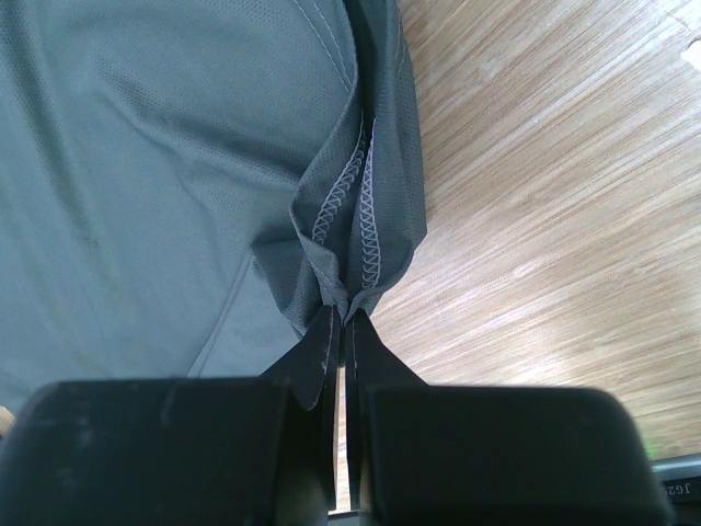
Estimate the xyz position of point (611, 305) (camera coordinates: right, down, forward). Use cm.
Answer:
(10.0, 1.6, 16.5)

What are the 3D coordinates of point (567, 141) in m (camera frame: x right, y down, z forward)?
(0.070, -0.039, 0.138)

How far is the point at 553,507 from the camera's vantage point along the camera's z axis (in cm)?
2.9

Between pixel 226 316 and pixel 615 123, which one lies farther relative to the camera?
pixel 226 316

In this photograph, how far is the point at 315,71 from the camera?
0.152 metres

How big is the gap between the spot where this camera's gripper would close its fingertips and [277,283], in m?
0.045

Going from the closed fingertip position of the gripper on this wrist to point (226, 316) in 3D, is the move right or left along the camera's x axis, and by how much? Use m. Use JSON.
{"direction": "left", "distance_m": 0.069}

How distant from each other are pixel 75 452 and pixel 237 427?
1.2 cm

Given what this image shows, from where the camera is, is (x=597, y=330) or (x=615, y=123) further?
(x=597, y=330)

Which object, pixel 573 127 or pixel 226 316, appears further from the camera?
pixel 226 316

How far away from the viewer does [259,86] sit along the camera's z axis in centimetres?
16.1

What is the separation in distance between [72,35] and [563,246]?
0.210m

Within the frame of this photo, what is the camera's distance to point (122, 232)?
0.231m

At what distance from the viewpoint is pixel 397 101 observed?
14.0 centimetres

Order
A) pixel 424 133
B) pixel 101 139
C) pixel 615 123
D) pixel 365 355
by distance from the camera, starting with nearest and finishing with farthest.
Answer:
pixel 365 355 → pixel 615 123 → pixel 424 133 → pixel 101 139

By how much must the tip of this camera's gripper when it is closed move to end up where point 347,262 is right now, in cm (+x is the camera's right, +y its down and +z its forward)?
(0.1, -1.8, 1.1)

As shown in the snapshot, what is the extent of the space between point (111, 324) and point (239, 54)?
8.42 inches

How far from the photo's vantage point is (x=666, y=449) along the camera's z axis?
19.5cm

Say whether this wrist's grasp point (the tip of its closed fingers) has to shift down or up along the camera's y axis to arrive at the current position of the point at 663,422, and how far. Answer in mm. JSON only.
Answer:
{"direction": "down", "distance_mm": 52}

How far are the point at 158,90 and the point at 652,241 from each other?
194mm

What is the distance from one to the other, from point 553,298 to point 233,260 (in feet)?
0.492

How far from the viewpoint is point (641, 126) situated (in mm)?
129

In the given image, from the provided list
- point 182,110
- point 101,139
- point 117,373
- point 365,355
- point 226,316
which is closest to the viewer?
point 365,355

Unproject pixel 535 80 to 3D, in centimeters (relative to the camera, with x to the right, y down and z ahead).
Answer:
(5.7, -5.6, 13.2)

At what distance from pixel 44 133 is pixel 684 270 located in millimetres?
275

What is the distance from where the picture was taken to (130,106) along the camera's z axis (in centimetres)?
17.7

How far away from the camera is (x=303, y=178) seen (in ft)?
0.500
